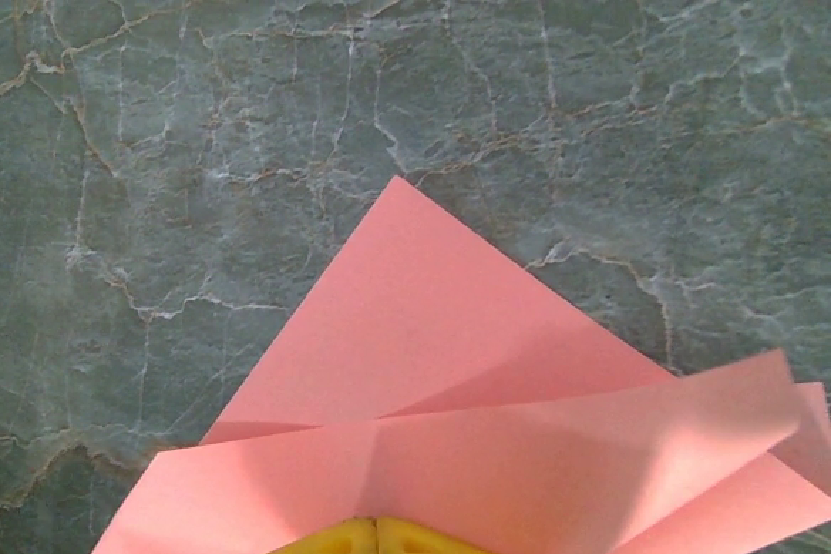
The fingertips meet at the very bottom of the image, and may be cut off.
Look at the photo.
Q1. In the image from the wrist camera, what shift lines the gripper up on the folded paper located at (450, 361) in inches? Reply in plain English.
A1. Move the gripper 0.4 inches right and 1.1 inches up.

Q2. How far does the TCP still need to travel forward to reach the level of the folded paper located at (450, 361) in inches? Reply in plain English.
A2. Still 0.5 inches.

